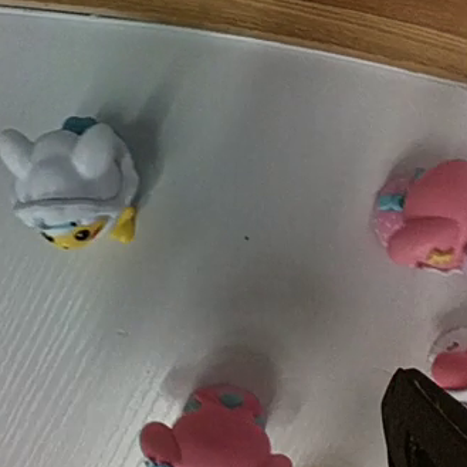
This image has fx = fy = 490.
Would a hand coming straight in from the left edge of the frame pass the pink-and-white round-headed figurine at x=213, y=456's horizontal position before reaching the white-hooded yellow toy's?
no
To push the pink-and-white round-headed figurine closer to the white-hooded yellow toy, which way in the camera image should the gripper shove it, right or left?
left
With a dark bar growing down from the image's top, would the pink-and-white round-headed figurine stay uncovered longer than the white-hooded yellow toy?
yes
